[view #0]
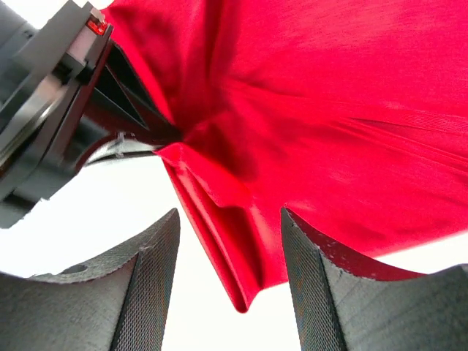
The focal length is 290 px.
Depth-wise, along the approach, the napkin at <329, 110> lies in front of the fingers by 5.3 centimetres.
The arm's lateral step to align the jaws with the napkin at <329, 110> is 5.8 centimetres right.
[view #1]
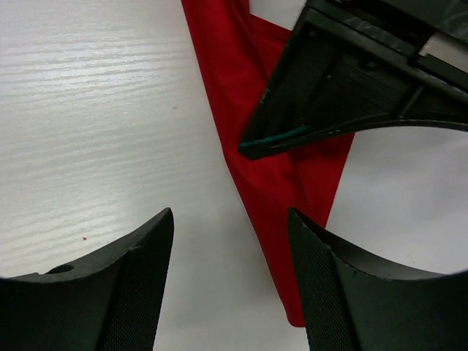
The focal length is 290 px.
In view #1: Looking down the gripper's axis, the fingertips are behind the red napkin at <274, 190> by 3.2 centimetres.
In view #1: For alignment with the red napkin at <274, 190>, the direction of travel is right.
